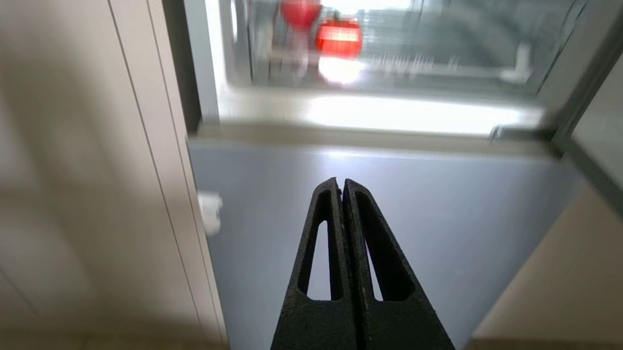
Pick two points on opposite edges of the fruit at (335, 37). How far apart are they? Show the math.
Actual size ≈ 7.3 cm
Endpoints: (315, 37), (362, 39)
Size in pixels = √((362 − 315)² + (39 − 37)²) = 47 px
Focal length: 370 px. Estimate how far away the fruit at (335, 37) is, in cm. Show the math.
Distance = focal length × actual size ÷ size in pixels = 370 × 7.3 ÷ 47 = 57.5 cm
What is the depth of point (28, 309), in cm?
99.0
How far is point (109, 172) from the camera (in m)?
0.671
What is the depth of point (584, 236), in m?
0.768
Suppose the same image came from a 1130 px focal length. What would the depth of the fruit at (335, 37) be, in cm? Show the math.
Distance = focal length × actual size ÷ size in pixels = 1130 × 7.3 ÷ 47 = 175.5 cm
